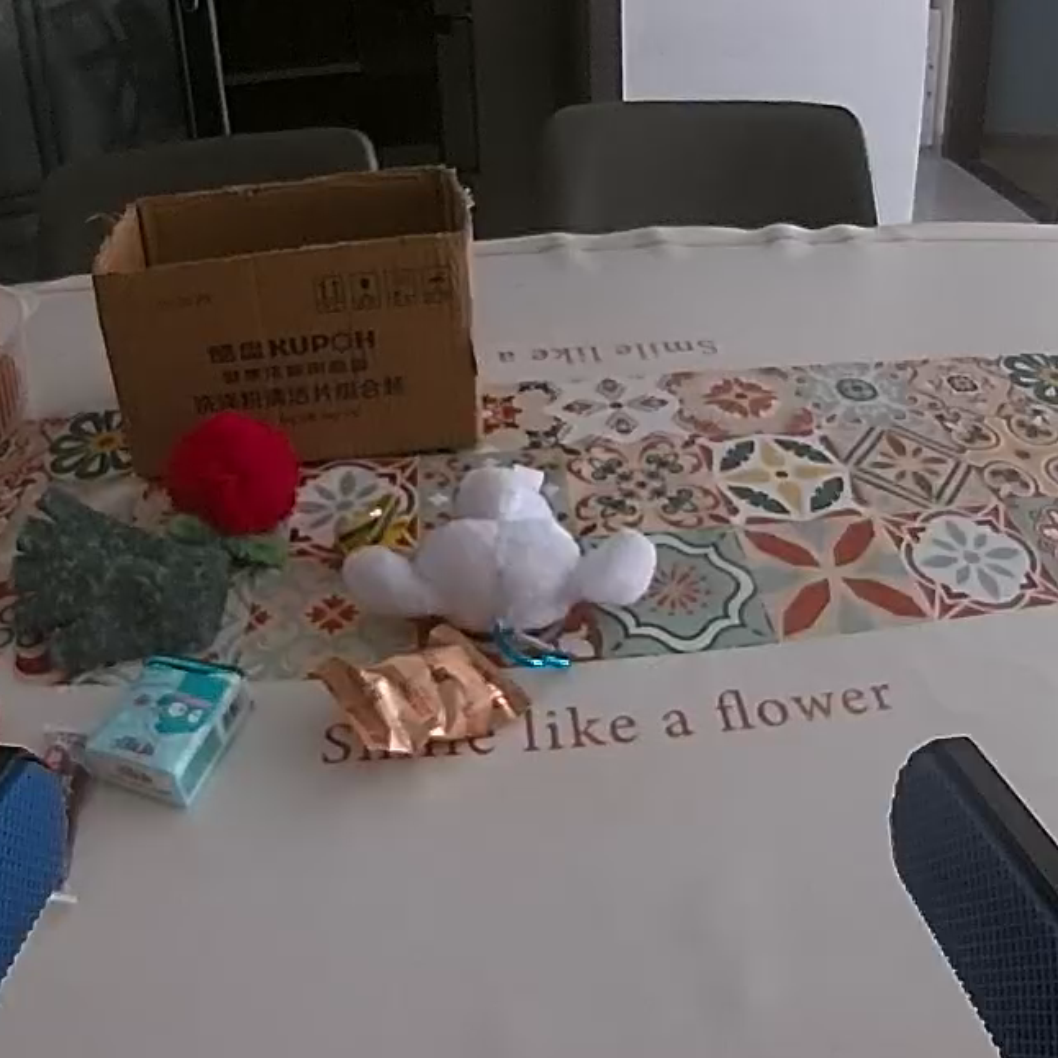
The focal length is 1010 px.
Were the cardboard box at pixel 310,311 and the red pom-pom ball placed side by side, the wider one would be the cardboard box.
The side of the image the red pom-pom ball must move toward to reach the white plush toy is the right.
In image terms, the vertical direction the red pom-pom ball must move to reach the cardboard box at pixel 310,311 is up.
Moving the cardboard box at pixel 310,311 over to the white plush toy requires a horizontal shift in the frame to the right.
